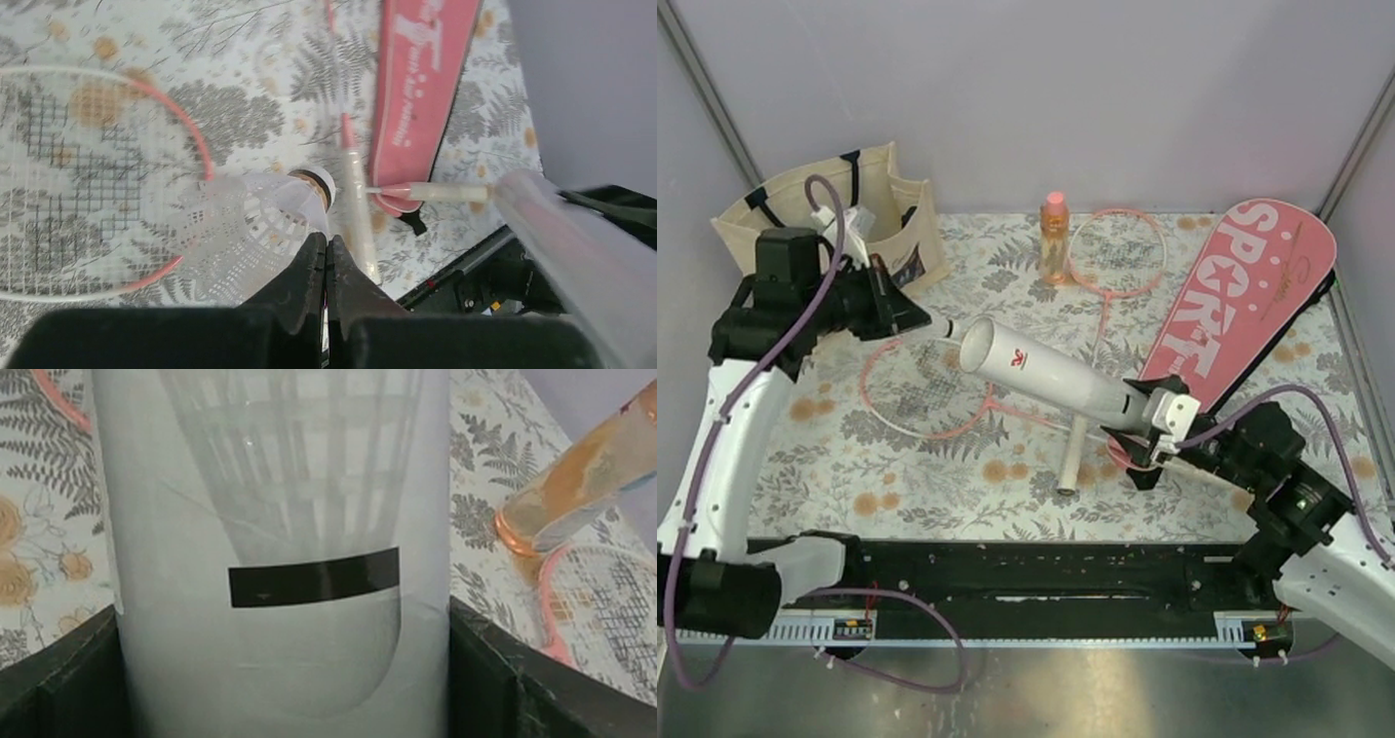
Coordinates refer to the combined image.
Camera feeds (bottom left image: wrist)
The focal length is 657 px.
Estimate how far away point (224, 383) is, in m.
0.087
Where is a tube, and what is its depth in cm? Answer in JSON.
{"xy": [272, 455], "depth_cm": 8.9}
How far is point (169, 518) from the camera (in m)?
0.093
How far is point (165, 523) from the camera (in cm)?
9.4
